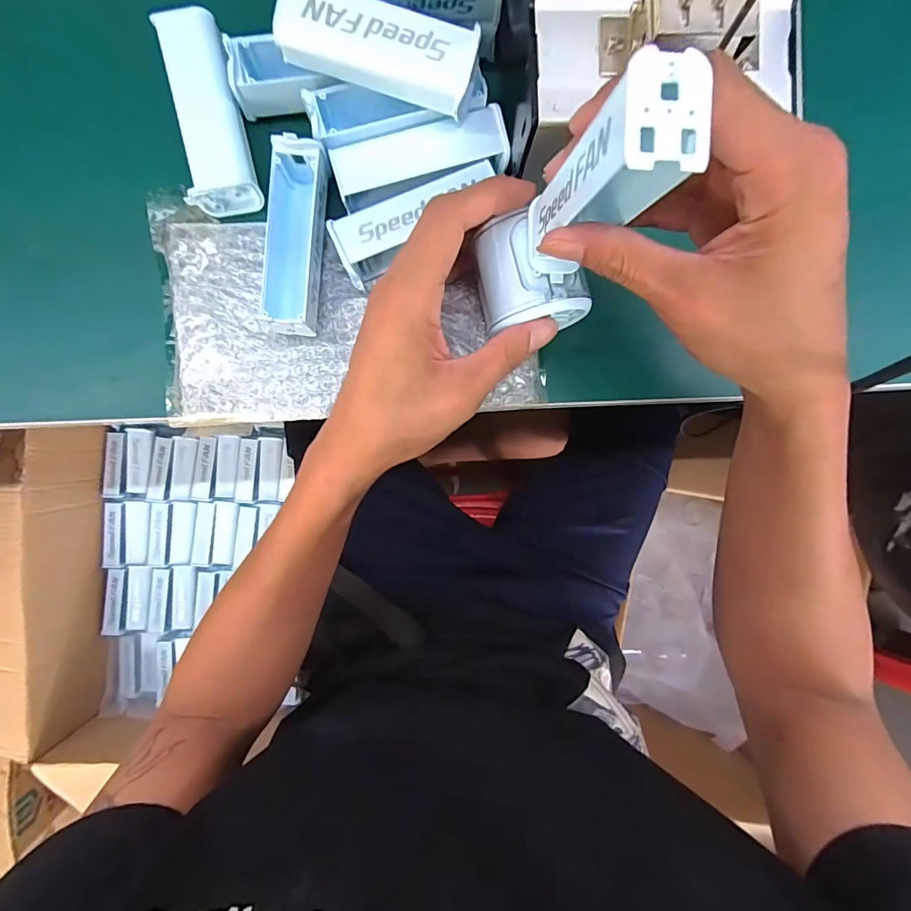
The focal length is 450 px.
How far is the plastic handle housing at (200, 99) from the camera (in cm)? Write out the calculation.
Opposite edges: (186, 6), (229, 216)
Real size ~ 12.4 cm
Apparent size = sqrt((229 - 186)**2 + (216 - 6)**2) = 214 px
Distance from the camera = focal length * real size / apparent size = 450 * 12.4 / 214 = 26.1 cm
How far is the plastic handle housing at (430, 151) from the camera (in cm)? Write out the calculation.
Opposite edges: (337, 183), (507, 134)
Real size ~ 10.3 cm
Apparent size = sqrt((507 - 337)**2 + (183 - 134)**2) = 177 px
Distance from the camera = focal length * real size / apparent size = 450 * 10.3 / 177 = 26.2 cm
